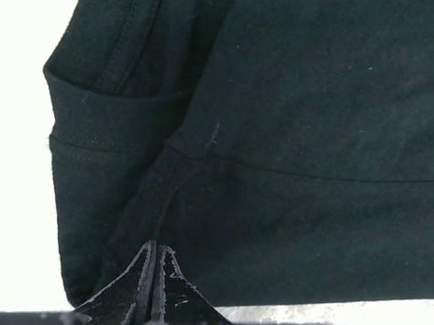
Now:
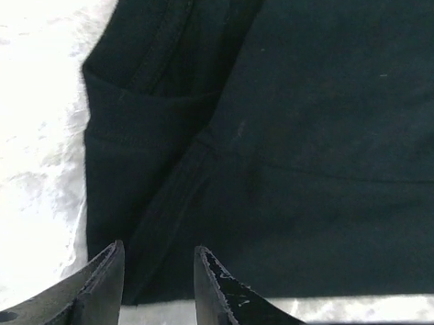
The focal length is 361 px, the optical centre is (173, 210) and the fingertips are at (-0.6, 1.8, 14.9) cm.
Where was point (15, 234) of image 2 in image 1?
out of view
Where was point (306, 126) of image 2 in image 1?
[287, 125]
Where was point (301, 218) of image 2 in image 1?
[285, 221]
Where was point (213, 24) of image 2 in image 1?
[181, 18]
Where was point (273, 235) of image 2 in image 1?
[256, 239]
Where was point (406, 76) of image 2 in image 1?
[395, 69]
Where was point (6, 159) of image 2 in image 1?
out of view
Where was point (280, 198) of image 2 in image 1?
[262, 201]
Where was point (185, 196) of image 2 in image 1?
[161, 200]
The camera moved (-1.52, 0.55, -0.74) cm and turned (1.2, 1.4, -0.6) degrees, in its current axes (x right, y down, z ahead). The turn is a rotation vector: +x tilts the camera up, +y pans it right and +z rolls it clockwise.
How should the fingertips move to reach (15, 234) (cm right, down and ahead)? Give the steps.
Same point in image 1: out of view, so can't triangulate
Estimated depth ~ 16.2 cm
Right of the camera = (x - centre x) * depth / focal length = (15 - 173) * 16.2 / 361 = -7.1 cm
Down from the camera = (y - centre y) * depth / focal length = (234 - 210) * 16.2 / 361 = 1.1 cm
Offset = (right, down, depth) - fingertips = (-7.1, 1.1, 16.2) - (-0.6, 1.8, 14.9) = (-6.5, -0.7, 1.3) cm
Is that point where the fingertips would close? no
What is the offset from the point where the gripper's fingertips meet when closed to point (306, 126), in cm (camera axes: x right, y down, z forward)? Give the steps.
Same point in image 1: (287, 125)
Lens distortion: small
Corrected for the turn = (287, 125) rotated by (-1.2, -1.4, 0.6) degrees = (278, 135)
Disparity in x = 278 - 306 = -28 px
Pixels from centre = 278 - 173 = 105 px
Depth = (focal length * move right - pixels from centre * move ahead) / disparity = (361 * (-1.52) - 105 * (-0.74)) / (-28) = (-548.72 - (-77.7)) / (-28) = -471.02 / (-28) = 16.8 cm
Right of the camera = (x - centre x) * depth / focal length = (306 - 173) * 16.8 / 361 = 6.2 cm
Down from the camera = (y - centre y) * depth / focal length = (126 - 210) * 16.8 / 361 = -3.9 cm
Offset = (right, down, depth) - fingertips = (6.2, -3.9, 16.8) - (-0.6, 1.8, 14.9) = (6.8, -5.7, 1.9) cm
Is that point where the fingertips would close? no
